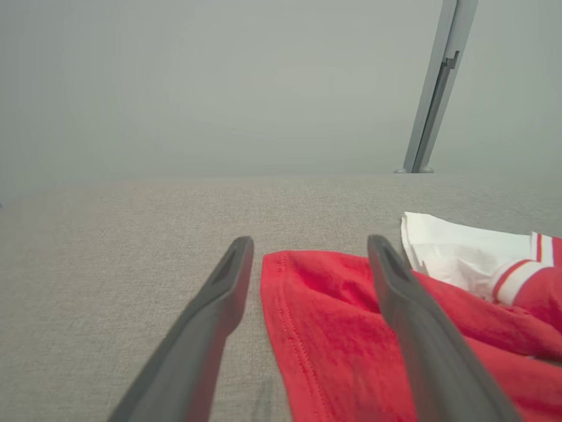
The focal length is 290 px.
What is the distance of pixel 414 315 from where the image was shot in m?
0.07

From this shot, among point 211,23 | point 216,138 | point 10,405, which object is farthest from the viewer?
point 216,138

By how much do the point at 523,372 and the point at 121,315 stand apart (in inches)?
9.24

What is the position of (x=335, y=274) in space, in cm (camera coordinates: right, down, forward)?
(3.6, 4.2, 18.4)

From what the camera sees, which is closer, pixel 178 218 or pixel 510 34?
pixel 178 218

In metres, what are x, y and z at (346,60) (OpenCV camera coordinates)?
(0.130, -0.297, 0.566)

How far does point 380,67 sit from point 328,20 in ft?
0.45

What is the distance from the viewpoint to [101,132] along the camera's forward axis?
0.62m

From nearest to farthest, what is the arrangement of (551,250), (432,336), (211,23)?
1. (432,336)
2. (551,250)
3. (211,23)

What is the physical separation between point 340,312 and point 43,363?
0.18 metres

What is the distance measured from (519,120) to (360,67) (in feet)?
1.41

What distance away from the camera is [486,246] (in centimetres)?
23.1

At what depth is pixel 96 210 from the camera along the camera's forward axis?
32.4 cm

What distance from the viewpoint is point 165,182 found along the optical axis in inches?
15.35

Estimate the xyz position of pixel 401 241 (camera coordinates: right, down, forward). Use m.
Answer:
(0.110, 0.028, 0.252)

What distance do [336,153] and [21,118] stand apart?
2.075 ft

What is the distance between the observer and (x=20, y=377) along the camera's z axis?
16.8cm

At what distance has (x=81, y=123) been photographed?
605 millimetres

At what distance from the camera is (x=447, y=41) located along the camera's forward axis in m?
0.56

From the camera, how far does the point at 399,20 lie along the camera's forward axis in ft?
1.74

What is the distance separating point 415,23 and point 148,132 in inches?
22.51

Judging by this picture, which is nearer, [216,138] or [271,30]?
[271,30]

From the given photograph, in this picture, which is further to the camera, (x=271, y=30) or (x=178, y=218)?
(x=271, y=30)
